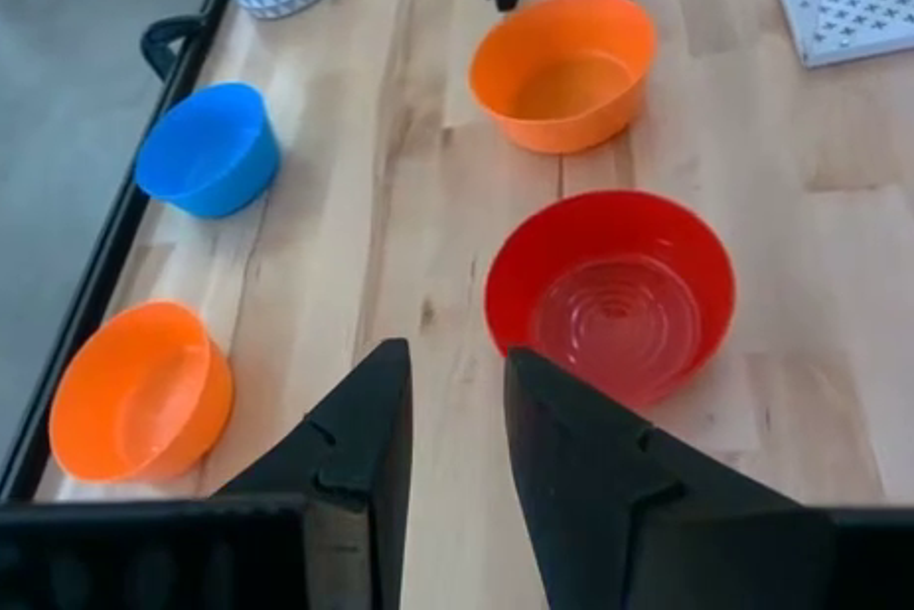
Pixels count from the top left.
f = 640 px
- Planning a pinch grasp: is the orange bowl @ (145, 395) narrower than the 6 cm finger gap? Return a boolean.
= false
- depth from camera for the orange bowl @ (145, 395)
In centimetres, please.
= 44.1
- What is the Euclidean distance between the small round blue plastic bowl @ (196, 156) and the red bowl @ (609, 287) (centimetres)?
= 36.7
